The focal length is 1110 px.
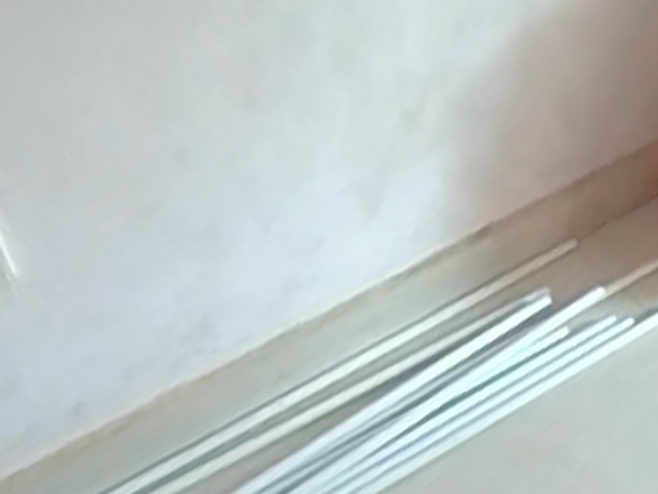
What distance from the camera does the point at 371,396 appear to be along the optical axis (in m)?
1.24

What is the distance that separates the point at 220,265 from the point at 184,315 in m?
0.06

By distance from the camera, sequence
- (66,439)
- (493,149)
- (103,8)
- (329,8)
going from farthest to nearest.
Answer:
1. (493,149)
2. (66,439)
3. (329,8)
4. (103,8)

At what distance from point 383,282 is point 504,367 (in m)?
0.17

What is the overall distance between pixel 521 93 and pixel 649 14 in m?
0.19

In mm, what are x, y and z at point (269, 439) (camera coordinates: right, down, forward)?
(-64, 208, 1203)

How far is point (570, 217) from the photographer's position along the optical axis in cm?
137.7

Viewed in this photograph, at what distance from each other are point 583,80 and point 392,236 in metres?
0.29

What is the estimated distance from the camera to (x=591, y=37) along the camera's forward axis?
122.7cm

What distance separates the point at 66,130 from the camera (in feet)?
3.13

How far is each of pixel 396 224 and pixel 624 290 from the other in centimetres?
32.4

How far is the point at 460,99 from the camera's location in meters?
1.15

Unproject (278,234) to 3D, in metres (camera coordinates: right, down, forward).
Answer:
(-0.048, -0.012, 1.106)

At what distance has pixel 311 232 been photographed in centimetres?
112.5

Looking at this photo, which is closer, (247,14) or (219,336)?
(247,14)

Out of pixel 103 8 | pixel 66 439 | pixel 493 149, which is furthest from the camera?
pixel 493 149

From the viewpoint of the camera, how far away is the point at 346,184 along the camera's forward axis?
111.6 centimetres

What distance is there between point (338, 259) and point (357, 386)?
0.16 m

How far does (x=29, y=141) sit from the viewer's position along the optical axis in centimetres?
94.4

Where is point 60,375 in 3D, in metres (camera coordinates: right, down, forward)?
(-0.247, 0.120, 1.059)

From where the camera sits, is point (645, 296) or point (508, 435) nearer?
point (508, 435)

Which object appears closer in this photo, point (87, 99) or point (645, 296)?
point (87, 99)

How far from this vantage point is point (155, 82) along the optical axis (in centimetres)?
96.4
